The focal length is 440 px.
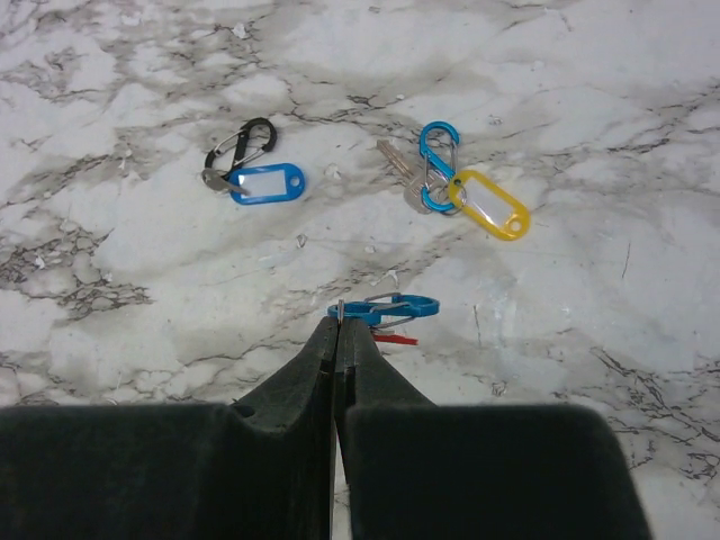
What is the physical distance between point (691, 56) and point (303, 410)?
0.28 meters

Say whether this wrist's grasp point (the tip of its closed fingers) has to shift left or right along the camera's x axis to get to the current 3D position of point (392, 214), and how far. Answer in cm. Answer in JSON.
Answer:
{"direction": "right", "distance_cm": 2.4}

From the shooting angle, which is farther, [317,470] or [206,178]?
[206,178]

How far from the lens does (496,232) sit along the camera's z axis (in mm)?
240

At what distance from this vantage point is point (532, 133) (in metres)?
0.25

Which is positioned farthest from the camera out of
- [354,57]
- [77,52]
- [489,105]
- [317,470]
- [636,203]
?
[77,52]

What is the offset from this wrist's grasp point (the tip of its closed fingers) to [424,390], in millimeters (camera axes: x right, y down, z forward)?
(40, 46, 89)

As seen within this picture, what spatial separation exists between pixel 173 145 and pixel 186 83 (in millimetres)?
44

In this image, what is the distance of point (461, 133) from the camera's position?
25.3 centimetres

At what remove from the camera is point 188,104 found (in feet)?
0.95

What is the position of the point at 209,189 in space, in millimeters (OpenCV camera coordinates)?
(-96, -52, 279)

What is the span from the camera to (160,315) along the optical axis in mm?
273

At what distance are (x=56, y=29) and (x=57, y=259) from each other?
172 millimetres

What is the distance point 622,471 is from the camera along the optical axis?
0.104ft

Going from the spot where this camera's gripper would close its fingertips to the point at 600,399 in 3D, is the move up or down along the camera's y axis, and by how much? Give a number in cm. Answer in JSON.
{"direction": "down", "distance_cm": 4.6}

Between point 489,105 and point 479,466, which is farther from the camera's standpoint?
point 489,105

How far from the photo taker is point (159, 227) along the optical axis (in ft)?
0.92

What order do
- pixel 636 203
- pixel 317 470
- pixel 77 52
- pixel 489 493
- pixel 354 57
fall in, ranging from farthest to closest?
pixel 77 52, pixel 354 57, pixel 636 203, pixel 317 470, pixel 489 493

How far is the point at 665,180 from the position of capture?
230 mm

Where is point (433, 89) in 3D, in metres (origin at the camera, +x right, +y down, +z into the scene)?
(0.042, -0.108, 0.260)

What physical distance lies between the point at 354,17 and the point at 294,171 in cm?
10.8

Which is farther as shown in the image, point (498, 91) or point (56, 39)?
point (56, 39)

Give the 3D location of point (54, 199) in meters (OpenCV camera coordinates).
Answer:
(-0.211, -0.050, 0.300)

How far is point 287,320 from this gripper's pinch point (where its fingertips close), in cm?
11.4

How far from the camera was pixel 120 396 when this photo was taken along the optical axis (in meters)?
0.27

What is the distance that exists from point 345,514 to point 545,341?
0.619 feet

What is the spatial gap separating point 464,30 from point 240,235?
0.597 ft
